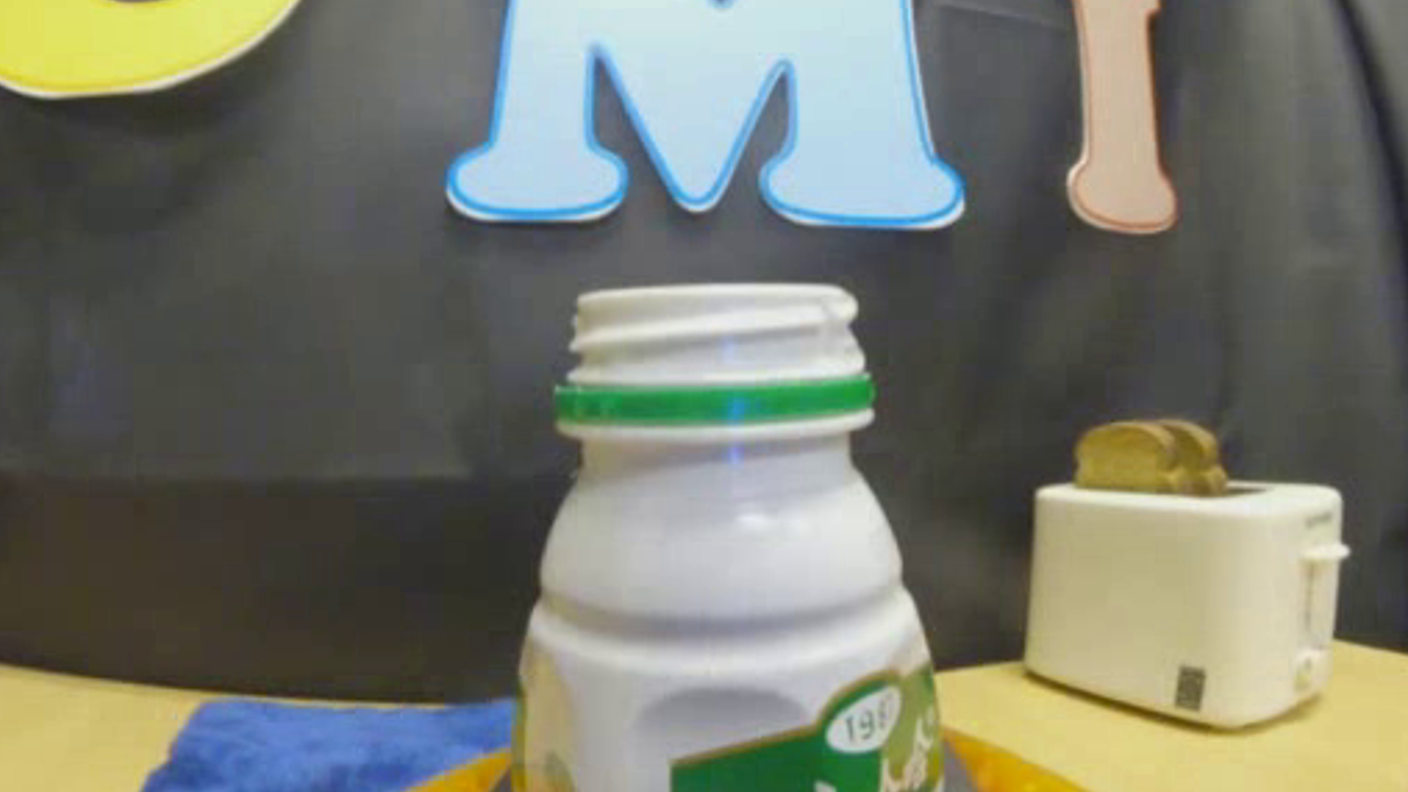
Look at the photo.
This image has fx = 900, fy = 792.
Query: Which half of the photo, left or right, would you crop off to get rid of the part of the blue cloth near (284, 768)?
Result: left
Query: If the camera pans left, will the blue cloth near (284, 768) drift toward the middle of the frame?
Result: yes
